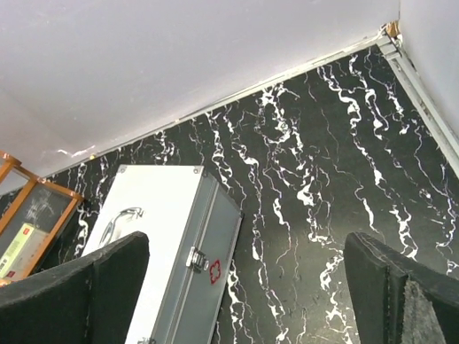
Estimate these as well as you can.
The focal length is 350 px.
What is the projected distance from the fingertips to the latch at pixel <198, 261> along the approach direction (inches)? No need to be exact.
For the fingertips to be even with the latch at pixel <198, 261>, the arm must advance 6 in.

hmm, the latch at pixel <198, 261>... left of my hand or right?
For alignment with the latch at pixel <198, 261>, the direction of travel is left.

